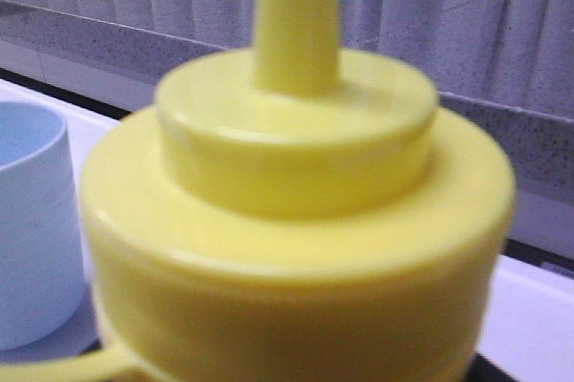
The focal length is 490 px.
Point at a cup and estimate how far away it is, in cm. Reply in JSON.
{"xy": [19, 265], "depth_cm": 17.9}
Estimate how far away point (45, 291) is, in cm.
19.5
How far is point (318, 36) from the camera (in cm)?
5.9
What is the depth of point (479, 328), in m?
0.084
